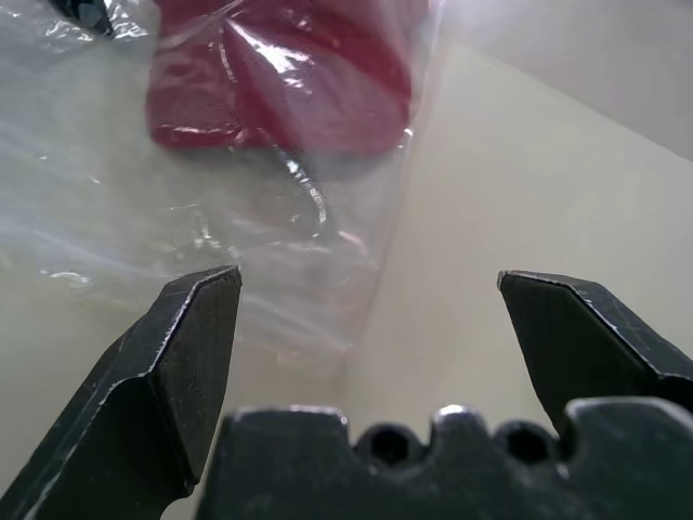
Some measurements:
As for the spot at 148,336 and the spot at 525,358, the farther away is the spot at 525,358.
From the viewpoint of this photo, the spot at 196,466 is 6.6 centimetres away.
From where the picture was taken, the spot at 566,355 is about 7.6 centimetres away.
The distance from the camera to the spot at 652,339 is 6.3 centimetres.
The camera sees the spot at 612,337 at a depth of 6.5 centimetres.
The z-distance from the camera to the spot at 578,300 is 7.3 centimetres.
